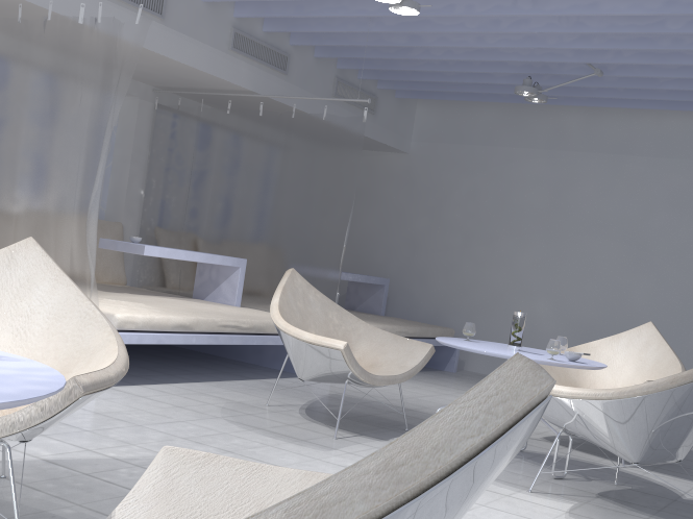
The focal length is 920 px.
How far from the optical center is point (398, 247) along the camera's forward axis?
9196 millimetres

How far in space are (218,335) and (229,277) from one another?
1469 mm

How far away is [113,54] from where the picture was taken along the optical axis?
15.5 ft

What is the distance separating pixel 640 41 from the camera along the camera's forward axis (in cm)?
591

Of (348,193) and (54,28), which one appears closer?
(54,28)

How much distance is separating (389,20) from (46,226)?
287cm

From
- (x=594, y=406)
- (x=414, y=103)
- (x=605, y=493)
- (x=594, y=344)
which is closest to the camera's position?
(x=594, y=406)

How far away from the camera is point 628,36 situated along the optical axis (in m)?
5.96

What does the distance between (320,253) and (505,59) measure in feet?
6.39

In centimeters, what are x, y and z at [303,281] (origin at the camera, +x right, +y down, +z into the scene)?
(-23, 12, 500)

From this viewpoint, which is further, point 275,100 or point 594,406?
point 275,100

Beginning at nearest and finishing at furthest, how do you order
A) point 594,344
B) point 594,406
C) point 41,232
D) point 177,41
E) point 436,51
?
point 594,406 < point 41,232 < point 594,344 < point 177,41 < point 436,51

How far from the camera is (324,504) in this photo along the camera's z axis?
751 millimetres

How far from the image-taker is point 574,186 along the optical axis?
831 centimetres

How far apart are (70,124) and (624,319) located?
5106mm

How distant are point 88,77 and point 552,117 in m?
4.91

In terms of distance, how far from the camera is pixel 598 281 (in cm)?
812

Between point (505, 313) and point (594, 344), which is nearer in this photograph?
point (594, 344)

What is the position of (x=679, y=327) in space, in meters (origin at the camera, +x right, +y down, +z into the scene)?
(2.82, 0.58, 7.72)

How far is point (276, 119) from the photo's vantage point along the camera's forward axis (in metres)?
6.88

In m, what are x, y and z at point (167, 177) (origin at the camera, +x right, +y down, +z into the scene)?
(-1.42, -0.64, 7.40)

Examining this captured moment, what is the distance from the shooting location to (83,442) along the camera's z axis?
11.5 ft

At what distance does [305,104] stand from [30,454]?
16.0 feet
